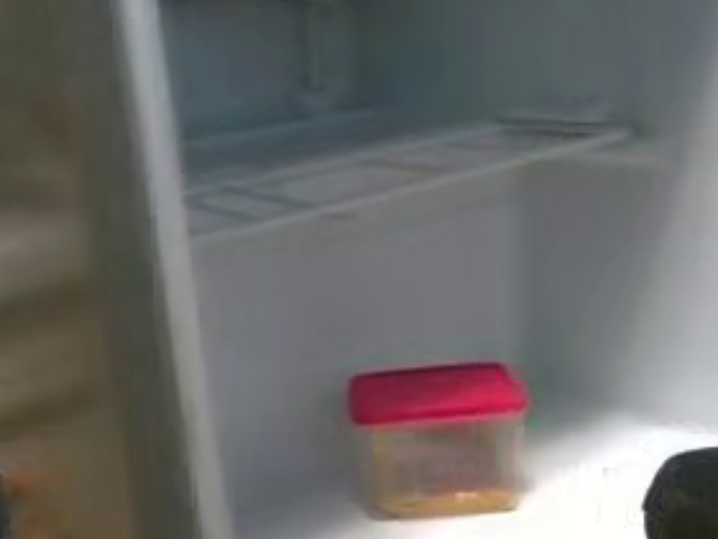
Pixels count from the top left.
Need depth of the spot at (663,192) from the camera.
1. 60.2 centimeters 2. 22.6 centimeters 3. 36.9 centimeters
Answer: 1
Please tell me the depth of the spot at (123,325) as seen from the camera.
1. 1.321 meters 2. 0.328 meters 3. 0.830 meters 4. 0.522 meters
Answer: 2
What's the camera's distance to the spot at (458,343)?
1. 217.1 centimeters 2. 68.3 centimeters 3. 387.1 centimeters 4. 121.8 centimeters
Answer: 2
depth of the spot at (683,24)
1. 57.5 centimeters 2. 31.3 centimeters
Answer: 1
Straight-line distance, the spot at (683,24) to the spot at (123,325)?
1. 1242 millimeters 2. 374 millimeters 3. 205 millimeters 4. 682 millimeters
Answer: 2
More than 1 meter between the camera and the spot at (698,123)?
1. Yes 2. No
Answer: 2
